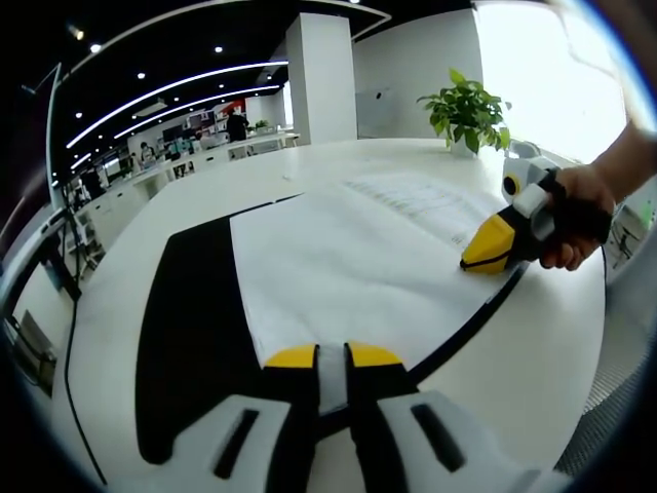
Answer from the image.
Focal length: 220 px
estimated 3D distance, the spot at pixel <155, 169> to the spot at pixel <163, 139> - 3.13 meters
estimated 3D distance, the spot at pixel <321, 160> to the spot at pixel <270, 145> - 3.55 meters
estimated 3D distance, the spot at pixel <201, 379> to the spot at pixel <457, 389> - 0.16 meters
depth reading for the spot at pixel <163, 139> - 3.63 meters
